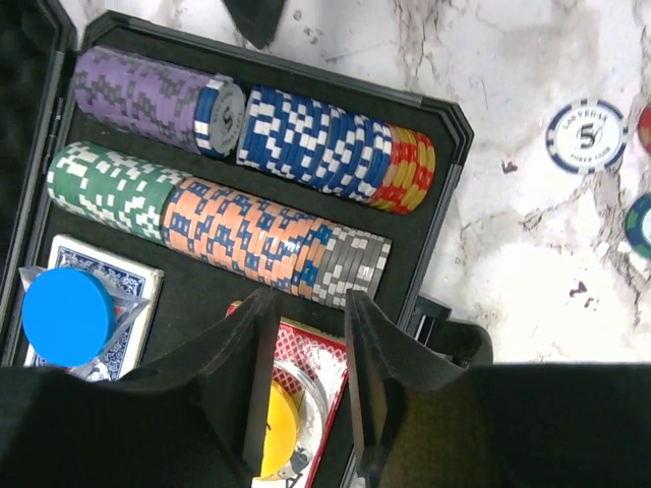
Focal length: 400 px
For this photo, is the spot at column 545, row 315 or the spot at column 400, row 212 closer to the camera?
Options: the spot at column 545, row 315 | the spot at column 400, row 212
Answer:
the spot at column 400, row 212
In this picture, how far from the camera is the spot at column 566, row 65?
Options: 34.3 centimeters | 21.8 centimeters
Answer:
21.8 centimeters
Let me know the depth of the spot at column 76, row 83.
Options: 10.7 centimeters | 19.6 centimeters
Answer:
19.6 centimeters
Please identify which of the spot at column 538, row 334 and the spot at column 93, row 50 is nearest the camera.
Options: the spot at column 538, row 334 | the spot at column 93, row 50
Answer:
the spot at column 93, row 50
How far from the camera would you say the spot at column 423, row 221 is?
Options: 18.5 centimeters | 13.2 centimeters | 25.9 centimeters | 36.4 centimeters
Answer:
18.5 centimeters
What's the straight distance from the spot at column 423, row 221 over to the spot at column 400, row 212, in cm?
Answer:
1.1 centimeters
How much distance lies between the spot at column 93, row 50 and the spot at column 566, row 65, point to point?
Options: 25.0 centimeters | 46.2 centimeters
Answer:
25.0 centimeters
